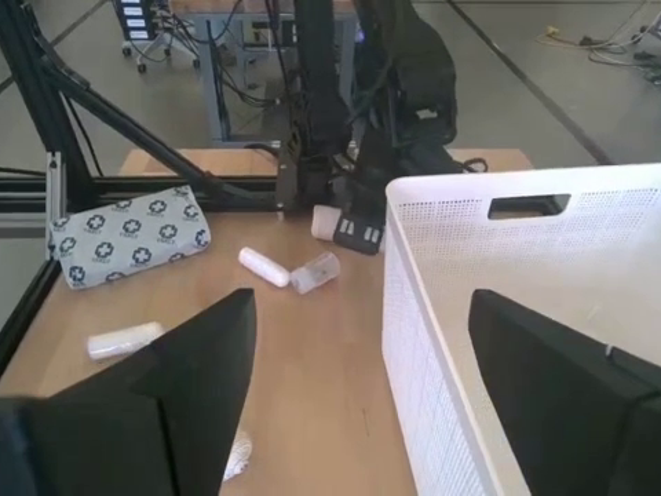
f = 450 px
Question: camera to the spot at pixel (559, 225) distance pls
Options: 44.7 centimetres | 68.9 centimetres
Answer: 44.7 centimetres

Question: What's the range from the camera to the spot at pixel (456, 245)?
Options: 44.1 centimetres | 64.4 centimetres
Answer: 44.1 centimetres

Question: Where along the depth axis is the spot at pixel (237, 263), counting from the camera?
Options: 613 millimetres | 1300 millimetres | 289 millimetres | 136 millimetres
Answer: 613 millimetres

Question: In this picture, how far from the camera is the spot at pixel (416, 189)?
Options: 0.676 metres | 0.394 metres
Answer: 0.394 metres

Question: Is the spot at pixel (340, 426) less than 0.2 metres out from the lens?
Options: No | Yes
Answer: No

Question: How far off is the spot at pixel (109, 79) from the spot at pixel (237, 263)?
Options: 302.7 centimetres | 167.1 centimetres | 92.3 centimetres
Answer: 302.7 centimetres

